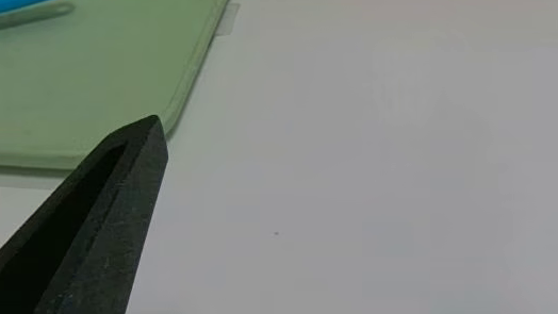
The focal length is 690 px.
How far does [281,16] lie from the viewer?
0.361 meters

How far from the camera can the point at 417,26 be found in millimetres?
347

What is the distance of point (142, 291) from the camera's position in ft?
0.763

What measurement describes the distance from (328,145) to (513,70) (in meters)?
0.102

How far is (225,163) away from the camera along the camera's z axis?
0.910 feet

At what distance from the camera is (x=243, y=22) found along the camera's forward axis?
357 mm

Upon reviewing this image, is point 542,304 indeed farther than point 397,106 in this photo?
No

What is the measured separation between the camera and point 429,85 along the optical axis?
0.307 metres

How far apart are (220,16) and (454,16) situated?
119mm

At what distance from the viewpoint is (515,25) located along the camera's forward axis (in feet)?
1.124

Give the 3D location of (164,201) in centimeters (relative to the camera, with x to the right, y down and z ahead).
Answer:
(-4.2, 1.7, 26.4)

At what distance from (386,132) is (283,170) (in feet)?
0.155

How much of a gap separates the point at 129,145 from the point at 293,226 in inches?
5.69

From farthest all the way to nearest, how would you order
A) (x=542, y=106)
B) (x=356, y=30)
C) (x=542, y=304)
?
1. (x=356, y=30)
2. (x=542, y=106)
3. (x=542, y=304)

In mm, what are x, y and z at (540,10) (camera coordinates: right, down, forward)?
(138, -78, 352)

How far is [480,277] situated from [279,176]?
8.7 cm

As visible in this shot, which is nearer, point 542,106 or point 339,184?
point 339,184

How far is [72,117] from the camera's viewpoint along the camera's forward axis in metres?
0.303

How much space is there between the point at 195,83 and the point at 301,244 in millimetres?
109

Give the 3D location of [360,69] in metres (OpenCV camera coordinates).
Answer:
(0.039, -0.041, 0.320)

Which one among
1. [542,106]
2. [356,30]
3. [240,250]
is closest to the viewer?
[240,250]

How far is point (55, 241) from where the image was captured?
0.093 m

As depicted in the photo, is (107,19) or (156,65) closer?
(156,65)
